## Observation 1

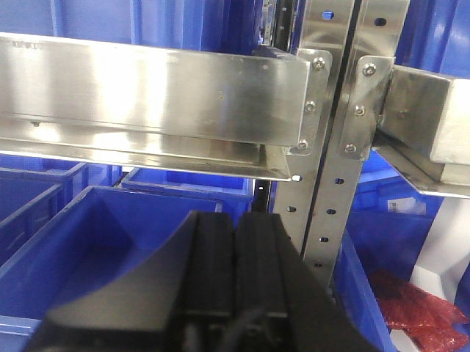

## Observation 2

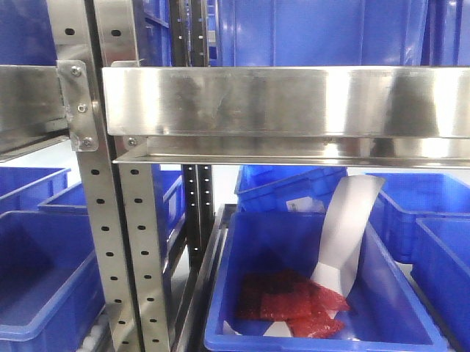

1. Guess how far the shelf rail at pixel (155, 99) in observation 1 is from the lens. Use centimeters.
I'd estimate 29.0cm.
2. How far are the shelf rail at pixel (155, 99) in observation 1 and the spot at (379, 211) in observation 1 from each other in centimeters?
Just about 87.5cm.
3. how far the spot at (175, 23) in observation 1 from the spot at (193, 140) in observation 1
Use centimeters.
roughly 9.9cm
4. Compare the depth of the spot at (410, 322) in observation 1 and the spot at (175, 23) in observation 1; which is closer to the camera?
That's the spot at (175, 23) in observation 1.
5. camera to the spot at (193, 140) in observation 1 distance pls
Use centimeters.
Its depth is about 32.5cm.
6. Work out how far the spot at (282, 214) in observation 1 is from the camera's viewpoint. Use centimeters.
About 52.6cm from the camera.
